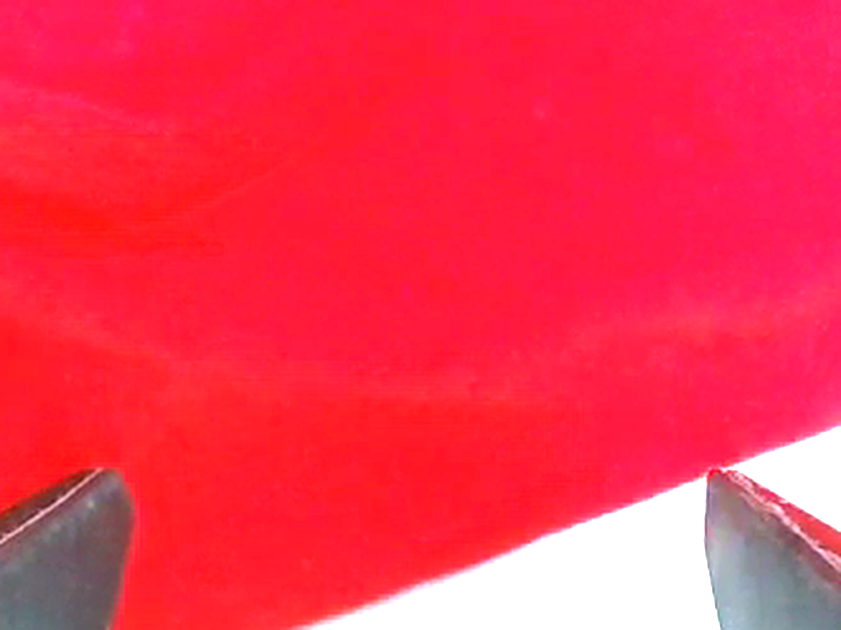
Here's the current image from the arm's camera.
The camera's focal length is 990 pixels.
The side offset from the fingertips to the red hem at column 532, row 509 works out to 2.0 cm to the right.
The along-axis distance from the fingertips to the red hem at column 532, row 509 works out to 1.2 cm.
